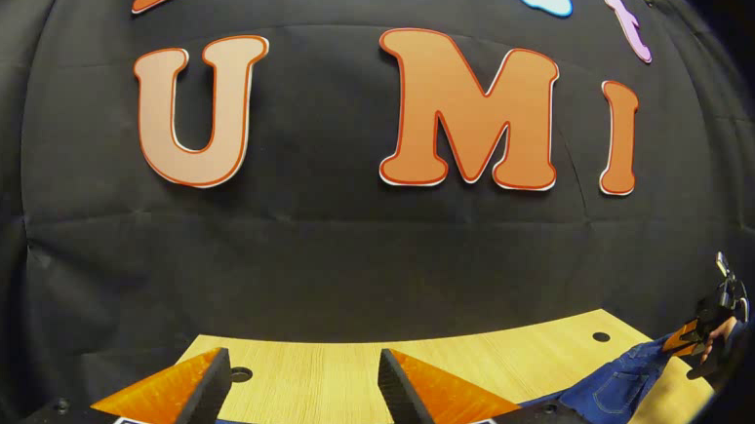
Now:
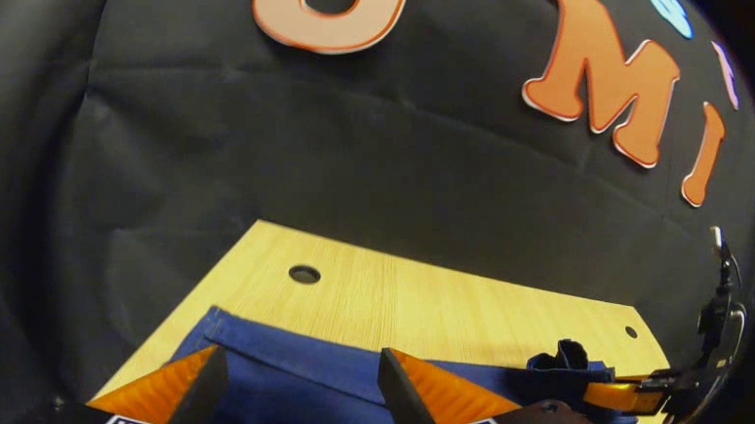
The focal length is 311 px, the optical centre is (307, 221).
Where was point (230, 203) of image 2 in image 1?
[171, 323]
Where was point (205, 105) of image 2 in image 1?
[125, 246]
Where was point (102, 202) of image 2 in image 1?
[68, 334]
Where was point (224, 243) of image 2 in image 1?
[175, 355]
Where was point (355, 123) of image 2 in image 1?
[245, 242]
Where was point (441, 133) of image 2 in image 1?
[320, 233]
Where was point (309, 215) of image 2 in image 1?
[239, 322]
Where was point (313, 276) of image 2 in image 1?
[246, 374]
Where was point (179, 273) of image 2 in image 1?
hidden
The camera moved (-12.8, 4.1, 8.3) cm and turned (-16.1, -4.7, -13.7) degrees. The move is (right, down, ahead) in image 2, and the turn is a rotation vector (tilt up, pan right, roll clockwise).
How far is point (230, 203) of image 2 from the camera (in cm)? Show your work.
Same point in image 1: (171, 323)
Lens distortion: too large to triangulate
Estimated depth ≈ 56.7 cm
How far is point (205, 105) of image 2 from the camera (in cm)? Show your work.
Same point in image 1: (125, 246)
Lens distortion: too large to triangulate
Estimated depth ≈ 46.8 cm
